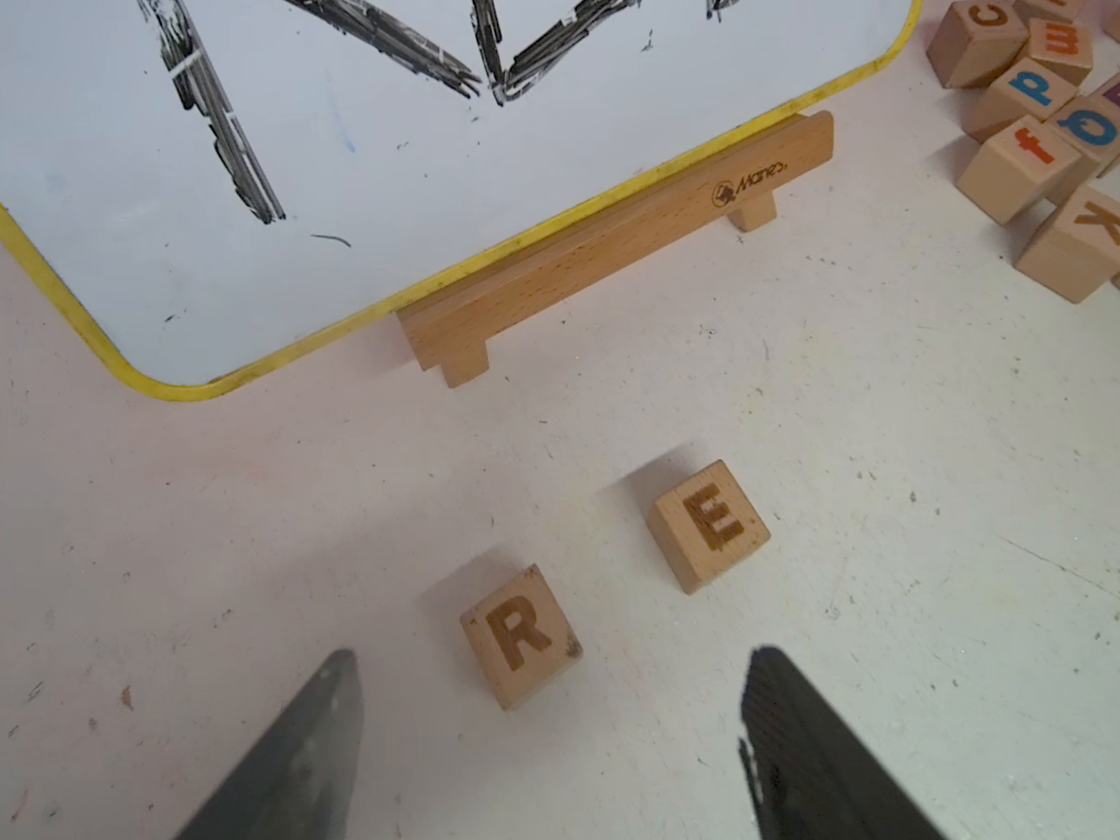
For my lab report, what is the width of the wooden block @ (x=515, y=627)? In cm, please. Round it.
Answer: 3 cm
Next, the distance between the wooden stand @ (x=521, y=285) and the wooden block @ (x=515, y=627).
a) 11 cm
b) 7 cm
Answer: a)
